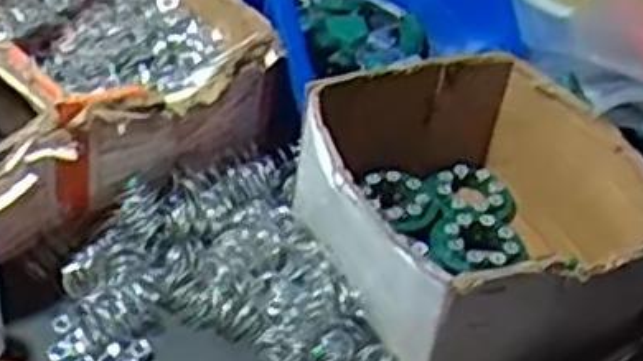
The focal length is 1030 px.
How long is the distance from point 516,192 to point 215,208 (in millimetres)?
161

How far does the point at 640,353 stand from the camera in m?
0.478

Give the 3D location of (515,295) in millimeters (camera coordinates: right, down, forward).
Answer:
(77, 46, 416)

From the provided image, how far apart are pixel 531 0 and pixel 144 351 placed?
27.3cm

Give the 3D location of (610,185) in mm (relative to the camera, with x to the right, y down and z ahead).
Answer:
(133, 2, 486)

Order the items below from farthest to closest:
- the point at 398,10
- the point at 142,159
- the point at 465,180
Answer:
the point at 398,10 → the point at 465,180 → the point at 142,159

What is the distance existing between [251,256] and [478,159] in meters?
0.146

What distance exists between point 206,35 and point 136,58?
0.039 metres

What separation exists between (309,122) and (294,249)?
61mm

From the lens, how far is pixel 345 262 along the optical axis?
474 millimetres

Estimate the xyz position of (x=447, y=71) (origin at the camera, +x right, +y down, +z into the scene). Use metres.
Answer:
(0.061, -0.053, 0.512)

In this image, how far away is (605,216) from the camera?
0.495 m

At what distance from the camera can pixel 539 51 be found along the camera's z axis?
0.550 metres

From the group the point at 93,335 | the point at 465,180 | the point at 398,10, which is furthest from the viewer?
the point at 398,10

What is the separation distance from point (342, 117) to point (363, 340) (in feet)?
0.368

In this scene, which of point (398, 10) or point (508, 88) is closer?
point (508, 88)

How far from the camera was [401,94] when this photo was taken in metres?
0.512

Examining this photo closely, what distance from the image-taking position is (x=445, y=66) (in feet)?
1.674

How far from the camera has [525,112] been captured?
0.526 m

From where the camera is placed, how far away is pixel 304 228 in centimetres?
50.7

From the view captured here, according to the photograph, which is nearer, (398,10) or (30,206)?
(30,206)

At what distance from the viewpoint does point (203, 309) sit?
0.468m

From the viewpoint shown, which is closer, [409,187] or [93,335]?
[93,335]
